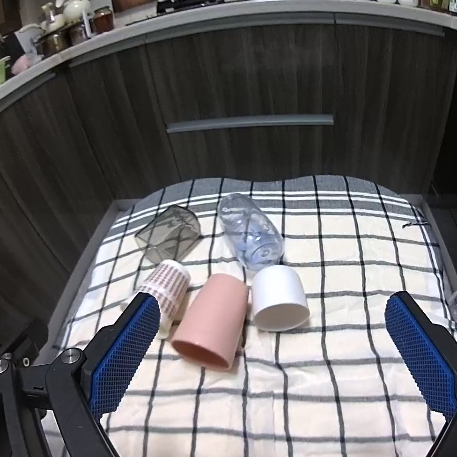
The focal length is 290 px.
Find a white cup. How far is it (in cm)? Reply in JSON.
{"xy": [279, 301], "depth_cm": 31.4}
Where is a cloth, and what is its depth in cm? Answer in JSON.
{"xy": [318, 413], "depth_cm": 26.8}
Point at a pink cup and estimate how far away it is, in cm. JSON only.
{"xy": [206, 337], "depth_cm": 28.3}
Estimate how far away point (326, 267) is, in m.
0.42
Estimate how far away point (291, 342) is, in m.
0.34
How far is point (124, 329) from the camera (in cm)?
8.3
